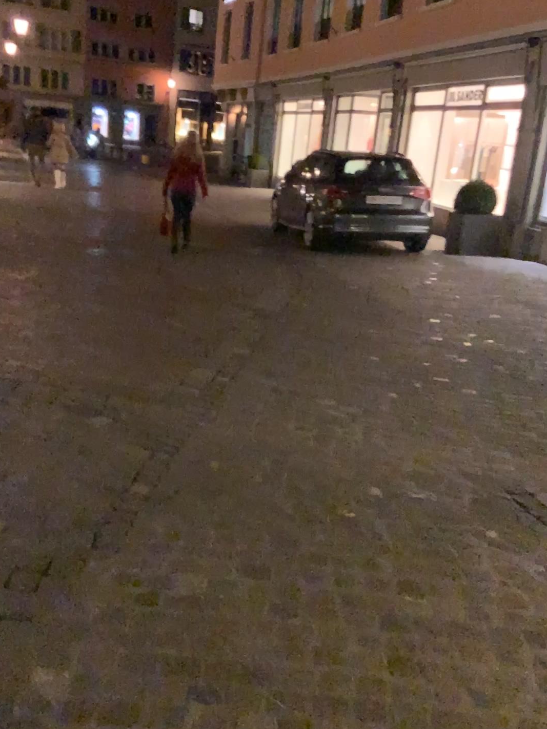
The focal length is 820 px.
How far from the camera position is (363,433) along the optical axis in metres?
4.05

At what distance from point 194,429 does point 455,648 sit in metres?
1.93

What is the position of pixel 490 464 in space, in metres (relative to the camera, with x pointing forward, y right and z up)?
(3.77, 0.98, -0.45)

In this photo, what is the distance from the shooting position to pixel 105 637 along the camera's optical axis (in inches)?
89.9

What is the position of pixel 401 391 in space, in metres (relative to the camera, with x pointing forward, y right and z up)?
(4.82, 0.75, -0.16)

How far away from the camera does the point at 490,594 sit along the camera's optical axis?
8.62ft

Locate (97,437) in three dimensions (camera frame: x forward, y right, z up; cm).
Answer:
(374, -81, -34)

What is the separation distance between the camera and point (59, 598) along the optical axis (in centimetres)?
245

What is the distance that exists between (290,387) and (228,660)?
2641 millimetres

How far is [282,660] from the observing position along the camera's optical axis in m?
2.23

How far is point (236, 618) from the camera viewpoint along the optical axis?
2418 mm

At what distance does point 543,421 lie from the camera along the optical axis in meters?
4.48

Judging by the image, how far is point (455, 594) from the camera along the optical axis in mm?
2609

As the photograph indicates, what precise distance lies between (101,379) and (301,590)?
2.38 meters

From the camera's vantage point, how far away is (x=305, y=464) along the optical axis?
11.8 feet
